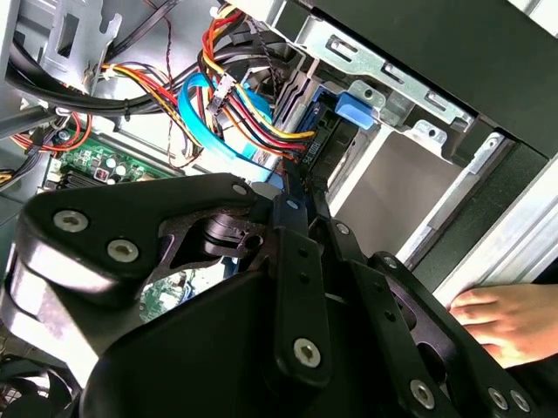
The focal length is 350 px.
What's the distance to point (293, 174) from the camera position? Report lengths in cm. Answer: ~14.9 centimeters
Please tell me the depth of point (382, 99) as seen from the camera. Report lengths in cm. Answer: ~15.1 centimeters
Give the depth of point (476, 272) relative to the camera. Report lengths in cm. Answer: ~39.7 centimeters
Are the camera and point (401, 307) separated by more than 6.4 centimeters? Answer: yep
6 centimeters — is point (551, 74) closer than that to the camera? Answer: nope
